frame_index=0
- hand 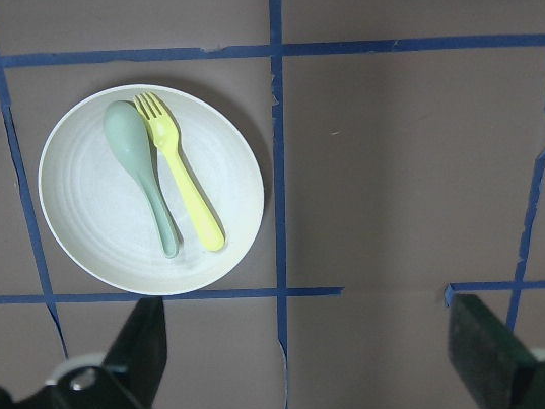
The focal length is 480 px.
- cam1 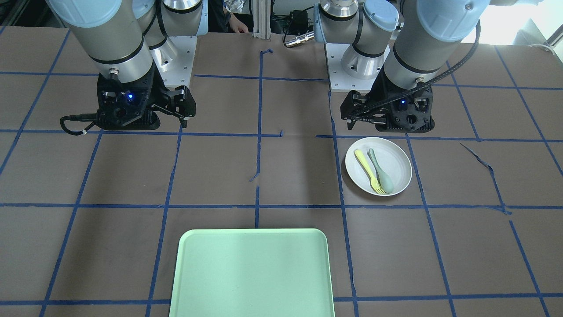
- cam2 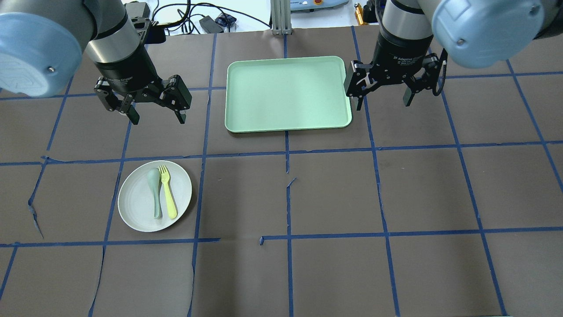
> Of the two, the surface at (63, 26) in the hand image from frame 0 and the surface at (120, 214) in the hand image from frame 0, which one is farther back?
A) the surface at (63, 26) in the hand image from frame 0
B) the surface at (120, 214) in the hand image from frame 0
B
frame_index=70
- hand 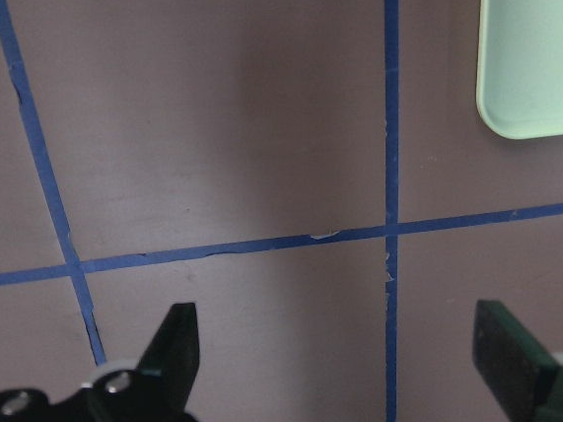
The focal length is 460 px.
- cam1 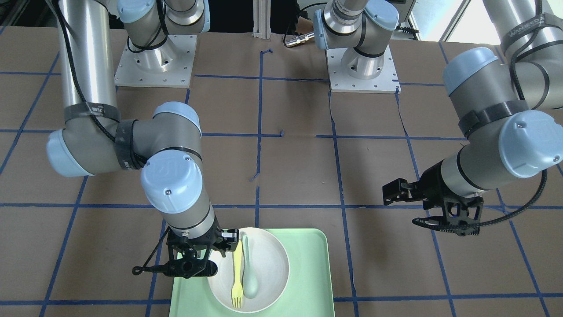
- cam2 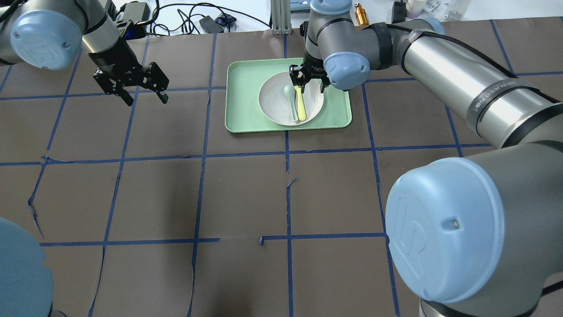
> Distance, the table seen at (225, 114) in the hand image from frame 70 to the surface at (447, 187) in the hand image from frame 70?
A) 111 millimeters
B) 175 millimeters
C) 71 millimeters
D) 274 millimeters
B
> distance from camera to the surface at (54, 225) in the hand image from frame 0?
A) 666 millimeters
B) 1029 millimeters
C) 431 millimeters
C
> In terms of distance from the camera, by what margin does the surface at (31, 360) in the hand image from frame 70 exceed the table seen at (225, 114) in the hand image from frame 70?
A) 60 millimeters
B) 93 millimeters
A
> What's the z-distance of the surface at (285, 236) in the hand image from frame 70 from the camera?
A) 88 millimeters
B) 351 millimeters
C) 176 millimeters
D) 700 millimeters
B
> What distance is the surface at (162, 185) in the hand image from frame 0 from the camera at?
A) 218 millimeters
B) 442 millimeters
B
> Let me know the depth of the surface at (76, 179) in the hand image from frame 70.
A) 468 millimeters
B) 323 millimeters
B
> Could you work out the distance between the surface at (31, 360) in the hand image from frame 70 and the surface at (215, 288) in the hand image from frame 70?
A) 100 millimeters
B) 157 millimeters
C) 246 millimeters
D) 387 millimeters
B
